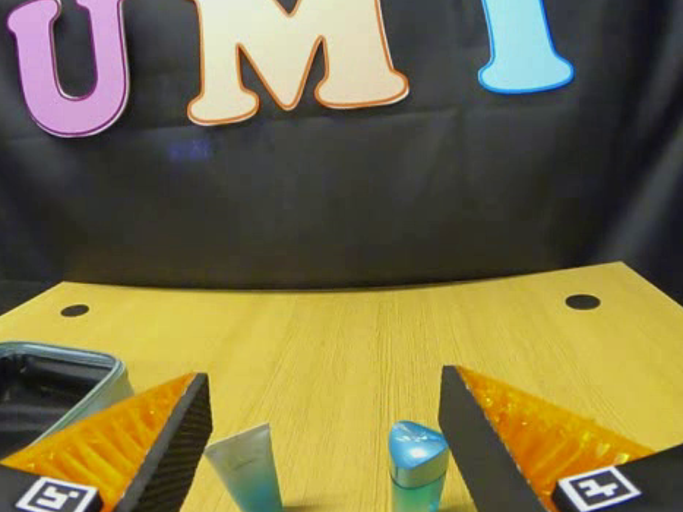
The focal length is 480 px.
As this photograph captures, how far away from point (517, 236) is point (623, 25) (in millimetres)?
482

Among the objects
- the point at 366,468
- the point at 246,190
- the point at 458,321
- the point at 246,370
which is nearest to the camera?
the point at 366,468

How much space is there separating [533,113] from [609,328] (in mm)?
402

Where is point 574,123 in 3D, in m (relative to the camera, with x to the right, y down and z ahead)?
(0.397, -0.236, 0.698)

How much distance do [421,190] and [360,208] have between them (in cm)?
10.5

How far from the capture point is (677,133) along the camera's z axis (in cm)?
68.9

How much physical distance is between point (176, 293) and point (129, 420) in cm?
73.9

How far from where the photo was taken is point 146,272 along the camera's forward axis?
2.790ft

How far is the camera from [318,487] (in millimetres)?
382

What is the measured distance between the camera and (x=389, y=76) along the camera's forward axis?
687 millimetres

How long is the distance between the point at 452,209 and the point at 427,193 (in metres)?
0.053

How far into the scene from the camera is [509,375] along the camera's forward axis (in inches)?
20.67

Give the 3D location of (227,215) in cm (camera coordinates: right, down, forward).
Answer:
(-19.5, -7.5, 78.9)

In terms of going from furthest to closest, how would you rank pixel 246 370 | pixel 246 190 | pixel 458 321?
pixel 246 190
pixel 458 321
pixel 246 370

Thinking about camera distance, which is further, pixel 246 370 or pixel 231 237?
pixel 231 237

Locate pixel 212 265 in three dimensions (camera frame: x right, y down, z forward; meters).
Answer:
(-0.230, 0.024, 0.829)

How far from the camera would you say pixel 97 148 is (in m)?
0.758

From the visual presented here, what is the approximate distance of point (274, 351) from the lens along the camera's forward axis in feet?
2.051

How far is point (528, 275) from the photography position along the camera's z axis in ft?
2.587

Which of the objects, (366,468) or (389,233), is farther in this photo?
(389,233)

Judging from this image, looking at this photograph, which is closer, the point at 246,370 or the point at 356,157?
the point at 246,370

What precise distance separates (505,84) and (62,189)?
0.837m

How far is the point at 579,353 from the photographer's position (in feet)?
1.763
